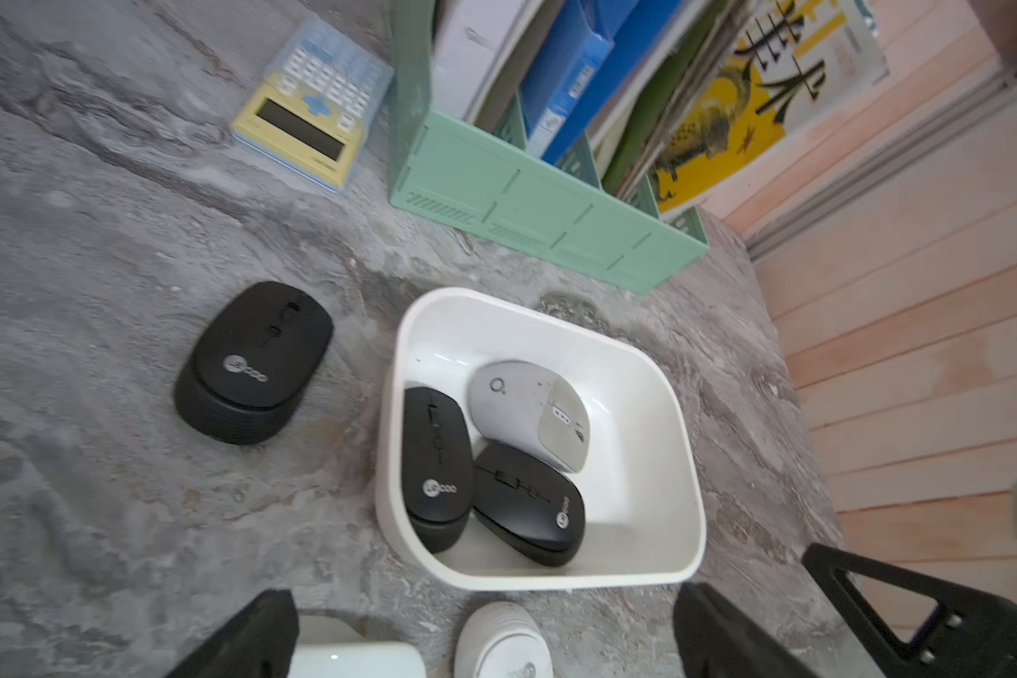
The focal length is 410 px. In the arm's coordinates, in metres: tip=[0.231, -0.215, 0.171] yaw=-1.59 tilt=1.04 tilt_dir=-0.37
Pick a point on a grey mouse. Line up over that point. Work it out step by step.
Grey mouse: pixel (533, 414)
Going straight down, the gripper lands at: (334, 596)
Offset right in the image ≈ 0.112 m
Offset up in the image ≈ 0.106 m
Image right, in the arm's axes = (cos(yaw), sin(yaw)) = (cos(-1.59), sin(-1.59)) = (-0.019, -1.000)
Image up, in the arm's axes = (-sin(yaw), cos(yaw)) = (1.000, -0.019)
Move = offset right * image right + offset up * image up = 0.112 * (-0.019, -1.000) + 0.106 * (1.000, -0.019) = (0.104, -0.114) m
Target = tip + move = (0.231, -0.215) + (0.104, -0.114) = (0.335, -0.329) m
Length of the move = sqrt(0.104^2 + (-0.114)^2) = 0.154 m
Lined up before the move (within 0.02 m)? 0.154 >= 0.02, so no
